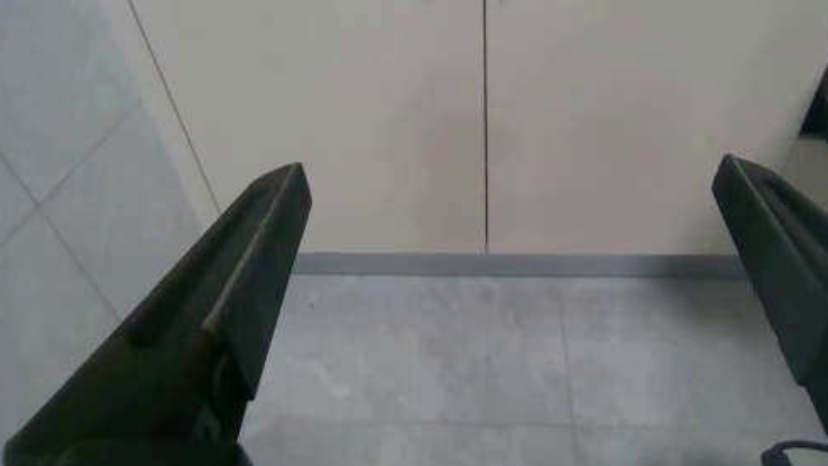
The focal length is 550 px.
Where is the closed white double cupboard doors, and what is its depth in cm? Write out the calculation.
Pixel: (476, 61)
Endpoints: (162, 73), (820, 73)
Apparent span = 820 - 162 = 658 px
Physical span: about 81.2 cm
Distance from the camera = focal length * physical span / apparent span = 550 * 81.2 / 658 = 67.9 cm
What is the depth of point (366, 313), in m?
0.931
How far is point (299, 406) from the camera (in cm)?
80.6
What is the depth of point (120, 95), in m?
0.643
